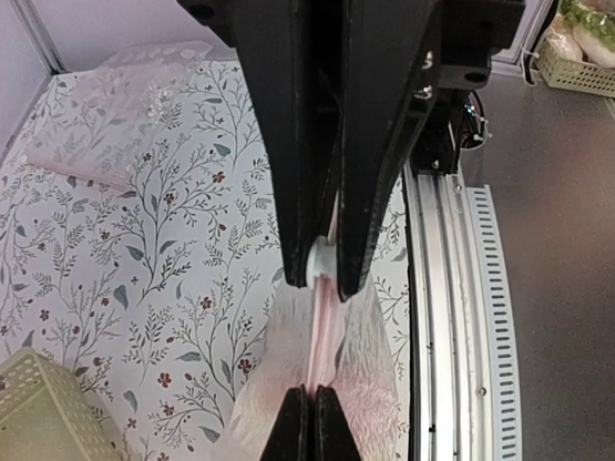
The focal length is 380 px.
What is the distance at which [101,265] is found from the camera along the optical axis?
455 mm

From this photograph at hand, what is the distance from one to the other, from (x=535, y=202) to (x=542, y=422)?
31.4 cm

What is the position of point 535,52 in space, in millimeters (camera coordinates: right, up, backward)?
(461, 352, -605)

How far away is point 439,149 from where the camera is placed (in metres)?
0.519

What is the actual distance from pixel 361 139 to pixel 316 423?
0.066m

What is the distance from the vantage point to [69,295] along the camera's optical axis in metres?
0.434

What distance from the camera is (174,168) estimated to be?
20.63 inches

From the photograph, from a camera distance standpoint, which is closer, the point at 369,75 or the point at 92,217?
the point at 369,75

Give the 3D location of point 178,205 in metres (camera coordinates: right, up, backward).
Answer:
(-0.176, 0.033, -0.496)

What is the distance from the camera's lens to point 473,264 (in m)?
0.453

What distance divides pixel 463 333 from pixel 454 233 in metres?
0.133

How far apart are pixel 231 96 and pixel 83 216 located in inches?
11.99

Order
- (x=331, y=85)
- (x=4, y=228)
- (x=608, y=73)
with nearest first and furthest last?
(x=331, y=85)
(x=4, y=228)
(x=608, y=73)

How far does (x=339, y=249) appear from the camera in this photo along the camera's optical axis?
0.092 metres

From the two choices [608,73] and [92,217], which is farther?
[608,73]

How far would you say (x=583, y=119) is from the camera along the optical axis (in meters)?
0.581

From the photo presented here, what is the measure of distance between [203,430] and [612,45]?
0.896 m

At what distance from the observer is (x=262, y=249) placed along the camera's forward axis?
18.34 inches

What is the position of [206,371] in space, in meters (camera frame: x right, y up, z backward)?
(-0.113, -0.160, -0.397)

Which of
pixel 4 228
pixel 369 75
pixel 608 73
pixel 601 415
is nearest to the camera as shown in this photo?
pixel 369 75

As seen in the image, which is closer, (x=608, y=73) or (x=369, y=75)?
(x=369, y=75)

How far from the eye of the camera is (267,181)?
0.512m

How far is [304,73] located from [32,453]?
53.4 cm
